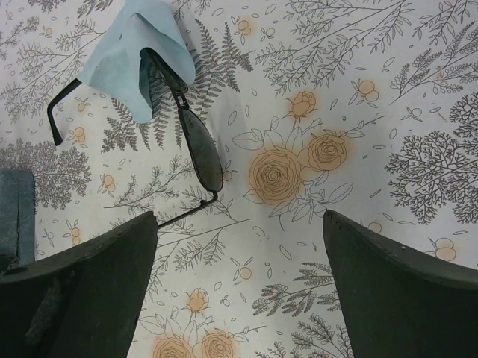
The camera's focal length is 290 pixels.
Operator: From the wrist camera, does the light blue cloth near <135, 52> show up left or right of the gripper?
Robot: left
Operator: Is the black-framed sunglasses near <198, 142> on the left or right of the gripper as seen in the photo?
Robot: left
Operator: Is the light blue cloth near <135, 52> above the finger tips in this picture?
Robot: yes
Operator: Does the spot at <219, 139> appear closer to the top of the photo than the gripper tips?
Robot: yes
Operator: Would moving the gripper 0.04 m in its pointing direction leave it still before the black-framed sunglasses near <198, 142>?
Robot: yes
